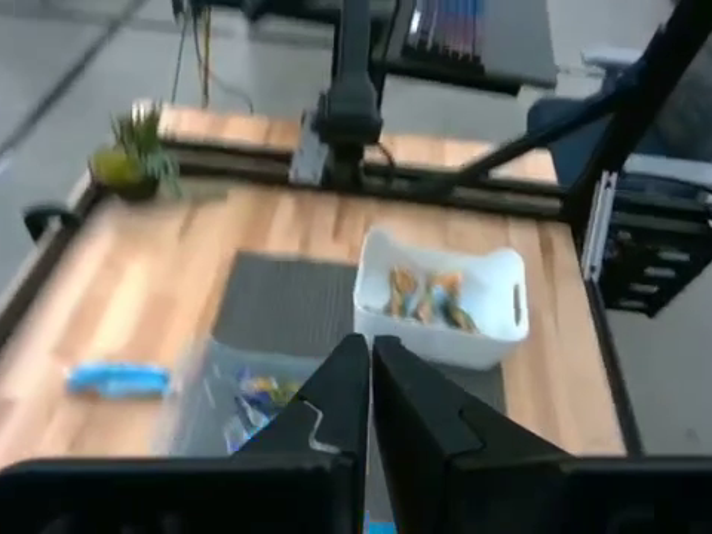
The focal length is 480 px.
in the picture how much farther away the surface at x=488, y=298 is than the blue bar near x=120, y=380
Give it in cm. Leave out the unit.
11.5

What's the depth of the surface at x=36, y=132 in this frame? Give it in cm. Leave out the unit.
207.2

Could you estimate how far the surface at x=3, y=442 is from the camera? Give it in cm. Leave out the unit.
47.5

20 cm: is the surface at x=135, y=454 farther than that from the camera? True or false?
true

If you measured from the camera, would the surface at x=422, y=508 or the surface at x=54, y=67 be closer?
surface at x=422, y=508

